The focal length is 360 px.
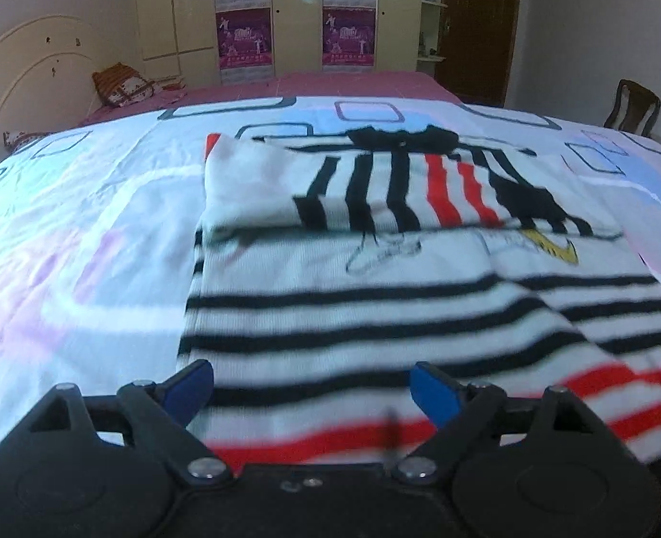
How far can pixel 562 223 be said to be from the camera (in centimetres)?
29.5

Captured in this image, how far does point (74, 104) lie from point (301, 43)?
1.530 meters

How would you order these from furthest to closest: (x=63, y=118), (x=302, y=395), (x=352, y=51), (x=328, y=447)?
1. (x=352, y=51)
2. (x=63, y=118)
3. (x=302, y=395)
4. (x=328, y=447)

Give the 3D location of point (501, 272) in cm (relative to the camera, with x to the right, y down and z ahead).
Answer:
(12.4, 0.1, 24.1)

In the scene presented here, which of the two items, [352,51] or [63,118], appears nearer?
[63,118]

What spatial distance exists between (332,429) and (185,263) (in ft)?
0.534

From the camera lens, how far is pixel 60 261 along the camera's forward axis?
0.249 meters

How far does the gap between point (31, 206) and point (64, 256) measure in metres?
0.138

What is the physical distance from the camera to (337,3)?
6.326 ft

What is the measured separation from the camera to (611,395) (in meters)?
0.149

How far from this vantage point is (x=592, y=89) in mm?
1896

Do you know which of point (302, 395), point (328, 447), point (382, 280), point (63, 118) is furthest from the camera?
point (63, 118)

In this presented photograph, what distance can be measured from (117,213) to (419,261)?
274 mm

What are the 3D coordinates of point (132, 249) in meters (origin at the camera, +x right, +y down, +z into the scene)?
(-0.158, -0.017, 0.257)

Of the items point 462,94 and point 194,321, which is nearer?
point 194,321

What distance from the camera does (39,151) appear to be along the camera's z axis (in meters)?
0.463

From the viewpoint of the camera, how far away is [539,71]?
2425 millimetres

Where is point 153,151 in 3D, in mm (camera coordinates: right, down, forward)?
(-232, -158, 416)

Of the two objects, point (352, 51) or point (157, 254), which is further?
point (352, 51)

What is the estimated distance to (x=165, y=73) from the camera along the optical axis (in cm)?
204.1

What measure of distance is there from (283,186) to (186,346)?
17.8 cm

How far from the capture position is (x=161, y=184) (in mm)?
341

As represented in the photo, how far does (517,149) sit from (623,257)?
8.96 inches
